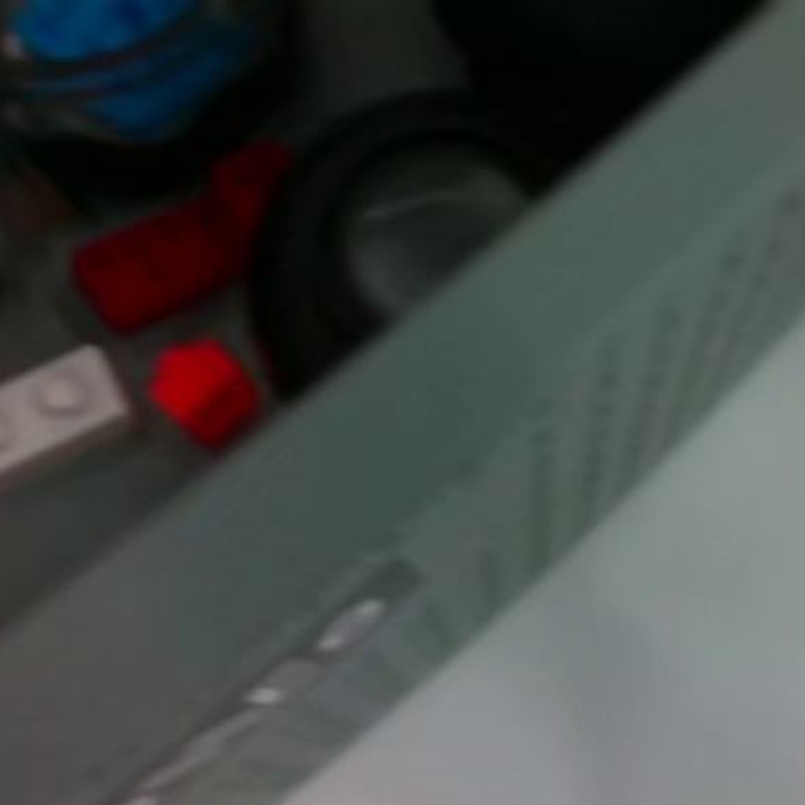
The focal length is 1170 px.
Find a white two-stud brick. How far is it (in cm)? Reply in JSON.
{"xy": [39, 410], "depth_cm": 22.8}
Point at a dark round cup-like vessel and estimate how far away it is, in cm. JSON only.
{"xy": [398, 215], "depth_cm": 20.8}
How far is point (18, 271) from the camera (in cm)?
24.3
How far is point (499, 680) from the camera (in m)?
0.228
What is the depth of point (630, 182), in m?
0.086
